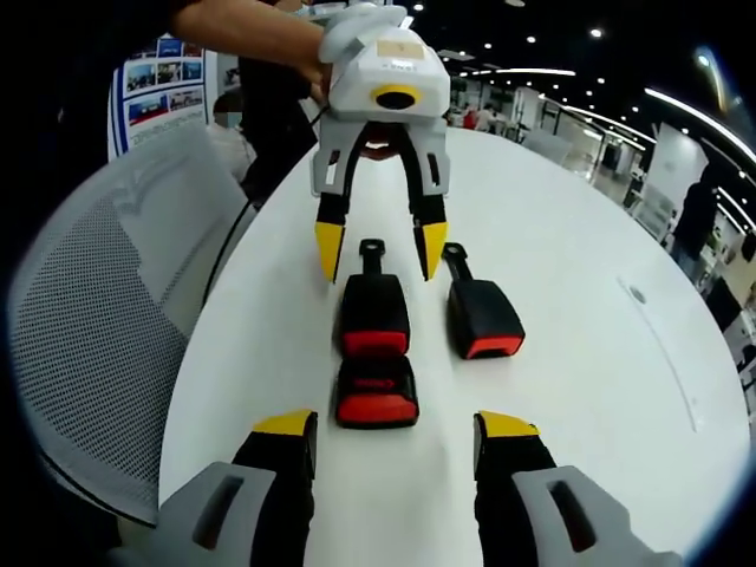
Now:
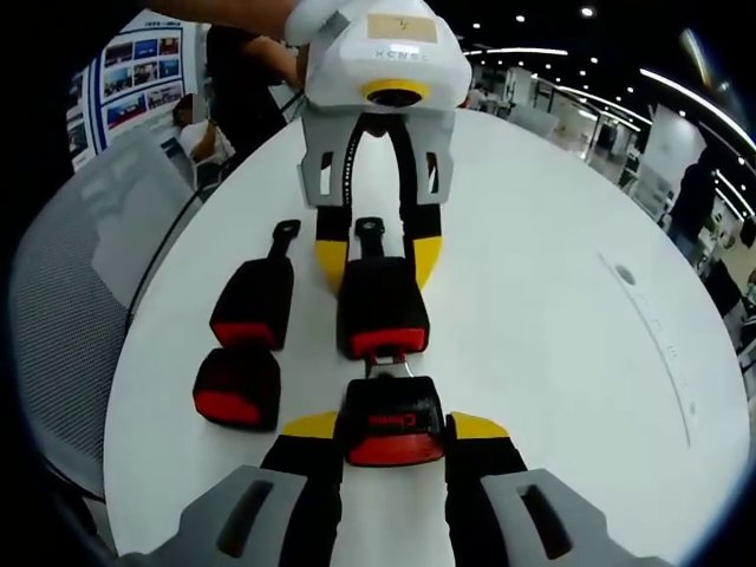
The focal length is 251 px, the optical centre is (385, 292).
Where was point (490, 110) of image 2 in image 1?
[499, 130]
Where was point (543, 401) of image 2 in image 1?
[586, 386]
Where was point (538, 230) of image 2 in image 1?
[567, 260]
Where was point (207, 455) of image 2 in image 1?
[340, 458]
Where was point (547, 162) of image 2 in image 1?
[564, 192]
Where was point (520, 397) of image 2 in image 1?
[572, 384]
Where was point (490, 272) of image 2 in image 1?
[541, 294]
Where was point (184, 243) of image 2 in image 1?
[254, 253]
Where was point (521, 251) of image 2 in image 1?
[558, 277]
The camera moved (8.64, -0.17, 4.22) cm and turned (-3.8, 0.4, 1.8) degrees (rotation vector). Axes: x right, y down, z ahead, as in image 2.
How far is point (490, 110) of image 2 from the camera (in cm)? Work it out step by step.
Same point in image 1: (499, 130)
Lens distortion: too large to triangulate
Estimated depth ≈ 369.1 cm
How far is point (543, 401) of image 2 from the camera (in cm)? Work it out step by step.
Same point in image 1: (586, 386)
Lens distortion: too large to triangulate
Estimated depth ≈ 13.6 cm
